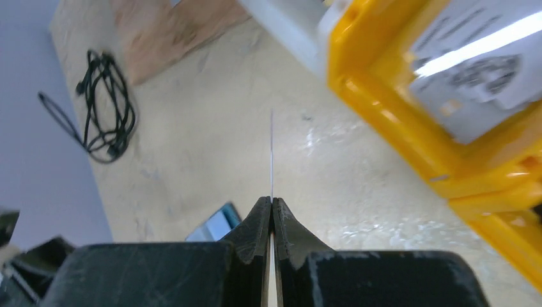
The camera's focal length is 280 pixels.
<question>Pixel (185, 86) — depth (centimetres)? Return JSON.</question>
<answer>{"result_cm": 40.1}</answer>
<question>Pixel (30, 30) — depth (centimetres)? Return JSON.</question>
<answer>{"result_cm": 70.7}</answer>
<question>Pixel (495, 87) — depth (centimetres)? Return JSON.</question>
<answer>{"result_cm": 16.6}</answer>
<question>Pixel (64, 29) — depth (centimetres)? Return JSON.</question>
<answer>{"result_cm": 64.5}</answer>
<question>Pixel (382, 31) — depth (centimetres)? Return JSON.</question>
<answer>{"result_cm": 18.4}</answer>
